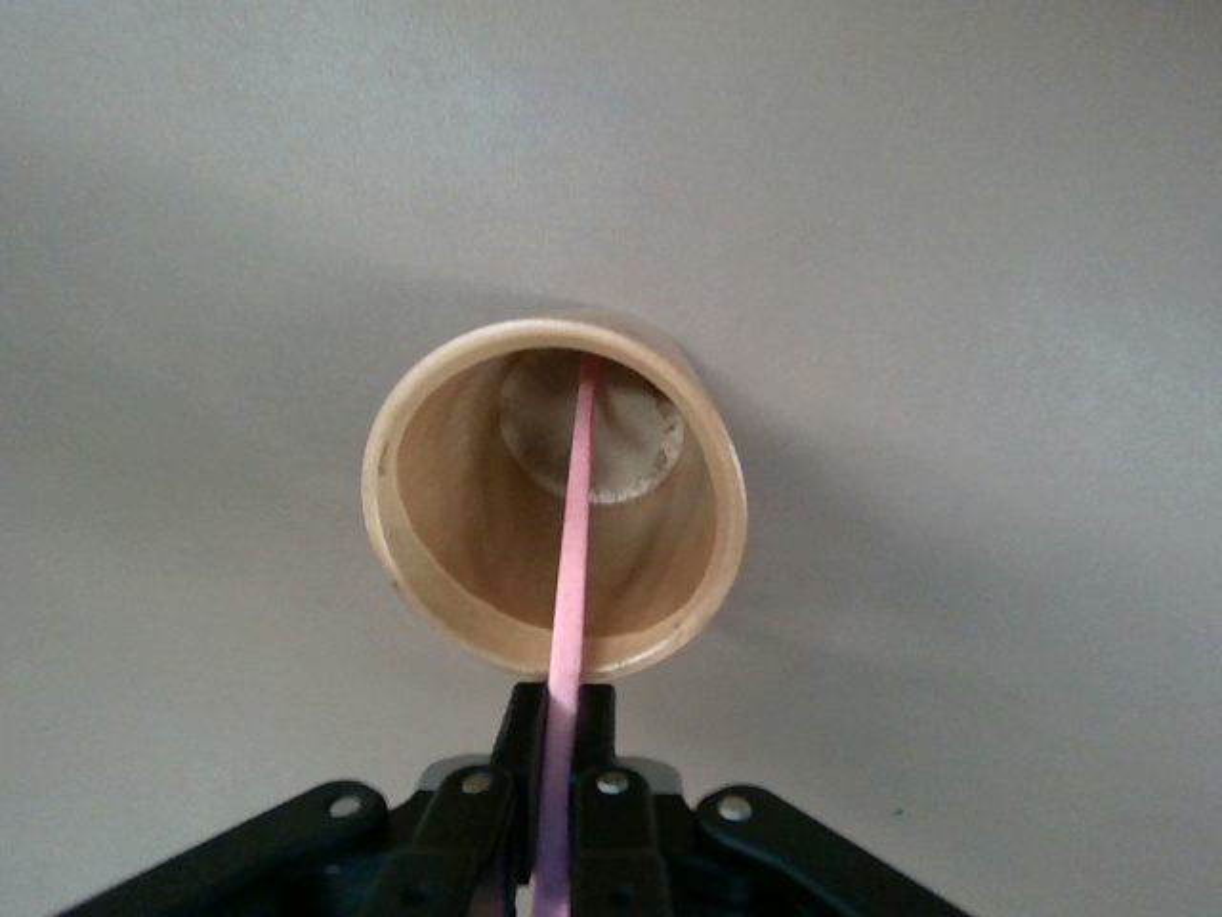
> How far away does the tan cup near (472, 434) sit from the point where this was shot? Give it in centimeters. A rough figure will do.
22cm.
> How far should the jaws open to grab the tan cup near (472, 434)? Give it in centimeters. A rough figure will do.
8cm.
